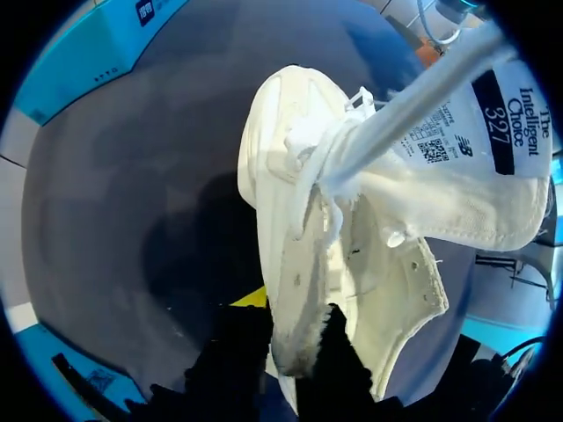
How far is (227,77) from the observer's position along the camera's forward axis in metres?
0.16

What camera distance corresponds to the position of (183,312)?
0.13 meters

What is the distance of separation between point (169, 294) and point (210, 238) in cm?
6.6

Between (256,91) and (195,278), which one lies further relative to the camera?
(256,91)

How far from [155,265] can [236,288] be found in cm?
7.6

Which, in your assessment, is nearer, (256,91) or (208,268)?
(208,268)

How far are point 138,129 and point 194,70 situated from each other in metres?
0.10

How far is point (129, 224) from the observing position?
5.13 inches

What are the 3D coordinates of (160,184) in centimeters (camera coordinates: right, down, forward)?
(-10.6, -2.8, 13.9)

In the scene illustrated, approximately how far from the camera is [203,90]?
153 millimetres

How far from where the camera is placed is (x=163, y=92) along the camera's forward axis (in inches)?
5.67

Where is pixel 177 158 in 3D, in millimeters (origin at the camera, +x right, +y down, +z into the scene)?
(-92, -51, 144)

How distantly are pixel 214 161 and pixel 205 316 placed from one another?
13.6 centimetres

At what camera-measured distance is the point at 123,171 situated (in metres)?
0.13

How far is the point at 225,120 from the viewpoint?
0.507ft

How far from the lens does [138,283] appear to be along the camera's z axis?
0.13 metres

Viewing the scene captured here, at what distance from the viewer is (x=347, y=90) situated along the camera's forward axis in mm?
186

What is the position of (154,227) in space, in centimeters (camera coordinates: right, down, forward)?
(-10.9, 1.0, 13.6)

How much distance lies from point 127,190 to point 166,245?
0.07 m

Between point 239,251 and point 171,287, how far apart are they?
71mm
